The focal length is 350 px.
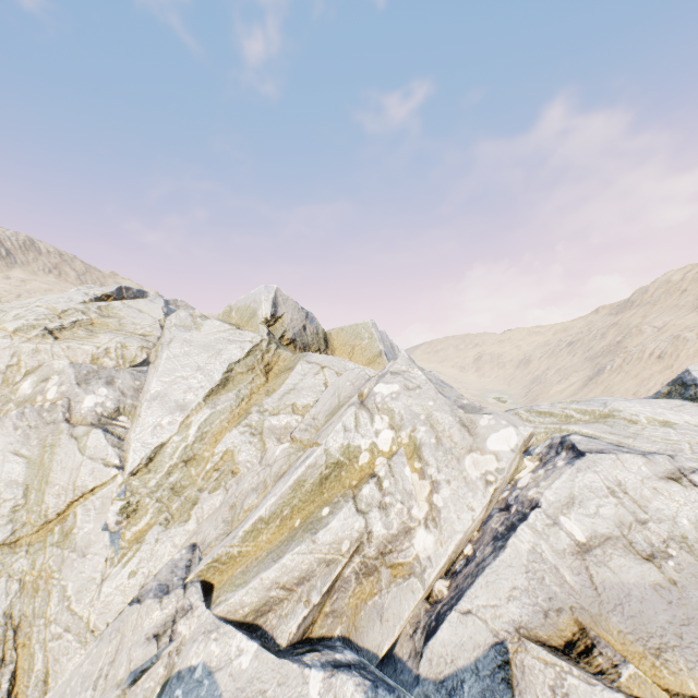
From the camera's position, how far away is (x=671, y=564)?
549 cm

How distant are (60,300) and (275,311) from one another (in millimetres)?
14340

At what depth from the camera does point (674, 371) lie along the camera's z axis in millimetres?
56281

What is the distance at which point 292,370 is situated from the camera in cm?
1549

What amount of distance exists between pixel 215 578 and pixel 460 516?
5747 millimetres

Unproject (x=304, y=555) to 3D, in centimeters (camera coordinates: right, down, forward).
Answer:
(-87, 409, 690)

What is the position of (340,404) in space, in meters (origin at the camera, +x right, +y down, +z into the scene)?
(-0.26, 1.73, 10.98)

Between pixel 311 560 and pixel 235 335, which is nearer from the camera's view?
pixel 311 560

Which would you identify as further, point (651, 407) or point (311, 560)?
point (651, 407)

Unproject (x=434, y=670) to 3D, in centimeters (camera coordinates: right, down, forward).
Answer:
(131, 493, 536)

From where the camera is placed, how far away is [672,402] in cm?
1408

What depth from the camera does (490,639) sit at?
544 cm

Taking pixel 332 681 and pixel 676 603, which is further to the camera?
pixel 676 603

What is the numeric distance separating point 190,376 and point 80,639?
8.56 m

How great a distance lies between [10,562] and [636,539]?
17146 millimetres

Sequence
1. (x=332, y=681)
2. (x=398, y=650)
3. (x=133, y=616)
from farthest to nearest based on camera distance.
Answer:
(x=133, y=616), (x=398, y=650), (x=332, y=681)

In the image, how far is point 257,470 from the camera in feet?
36.7

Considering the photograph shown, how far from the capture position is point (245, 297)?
749 inches

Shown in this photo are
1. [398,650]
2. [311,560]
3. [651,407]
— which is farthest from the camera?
[651,407]

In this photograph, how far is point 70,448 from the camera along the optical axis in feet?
42.9

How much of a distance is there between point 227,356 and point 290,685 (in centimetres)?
1233

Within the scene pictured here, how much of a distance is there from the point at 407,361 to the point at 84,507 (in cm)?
1182

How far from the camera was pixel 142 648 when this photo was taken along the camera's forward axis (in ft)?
22.7
